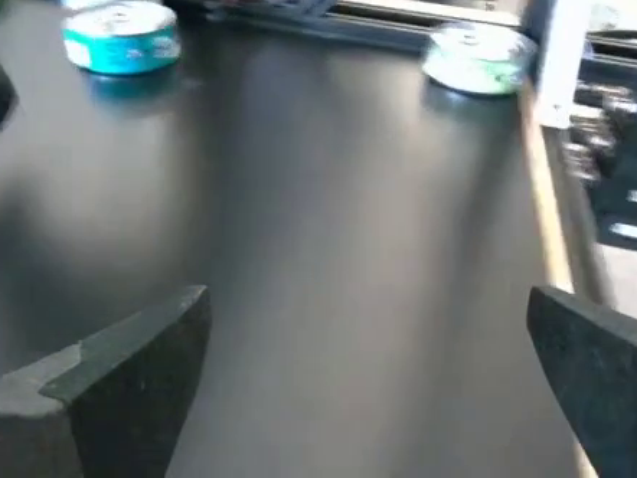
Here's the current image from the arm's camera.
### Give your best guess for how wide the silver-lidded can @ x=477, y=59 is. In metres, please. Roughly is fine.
About 0.08 m

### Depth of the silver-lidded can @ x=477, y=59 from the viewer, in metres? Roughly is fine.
About 0.37 m

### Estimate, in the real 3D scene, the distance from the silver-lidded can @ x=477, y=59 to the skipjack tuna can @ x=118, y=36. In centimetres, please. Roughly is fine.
About 28 cm

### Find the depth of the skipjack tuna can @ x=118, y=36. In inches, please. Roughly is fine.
About 14 in

